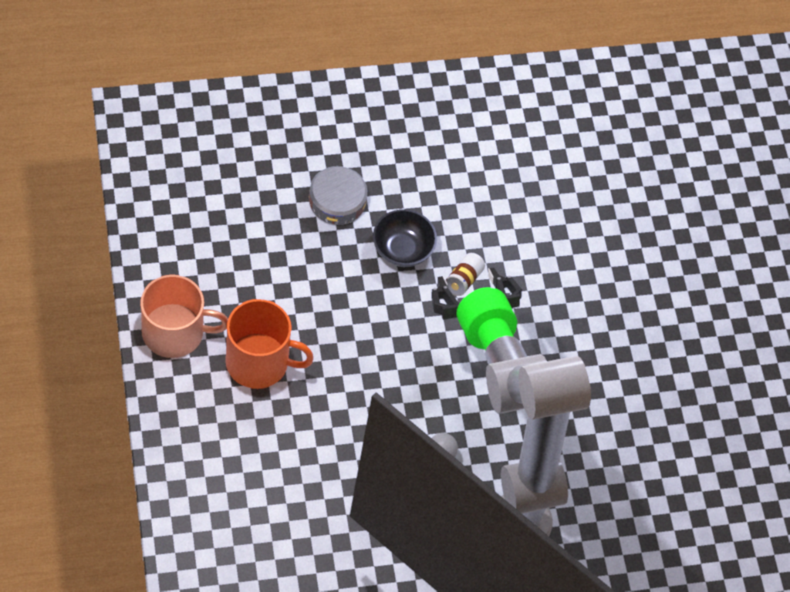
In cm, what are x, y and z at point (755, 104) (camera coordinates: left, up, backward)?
(-56.2, 29.9, -321.4)

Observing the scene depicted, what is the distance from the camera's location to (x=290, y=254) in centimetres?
301.0

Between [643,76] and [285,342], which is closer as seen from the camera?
[285,342]

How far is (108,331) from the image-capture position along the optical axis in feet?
12.301

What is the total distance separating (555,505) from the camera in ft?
8.841

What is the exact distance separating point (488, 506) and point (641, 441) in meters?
0.602

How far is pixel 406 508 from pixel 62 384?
4.271ft

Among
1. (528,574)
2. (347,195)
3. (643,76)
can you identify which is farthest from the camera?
(643,76)

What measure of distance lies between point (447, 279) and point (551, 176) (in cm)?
35.1

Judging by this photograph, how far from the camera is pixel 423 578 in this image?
2.669m

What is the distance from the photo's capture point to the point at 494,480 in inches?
112.87

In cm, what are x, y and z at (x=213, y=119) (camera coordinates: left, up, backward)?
(27.4, 26.6, -311.0)

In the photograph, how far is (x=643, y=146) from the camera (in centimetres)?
315.7

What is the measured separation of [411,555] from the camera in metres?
2.642

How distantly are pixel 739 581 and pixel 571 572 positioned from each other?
575mm

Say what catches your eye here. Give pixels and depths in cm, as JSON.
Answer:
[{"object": "can", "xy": [338, 195], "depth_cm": 302.5}]

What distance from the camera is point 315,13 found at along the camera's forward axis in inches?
162.68

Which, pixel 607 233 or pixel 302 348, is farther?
pixel 607 233
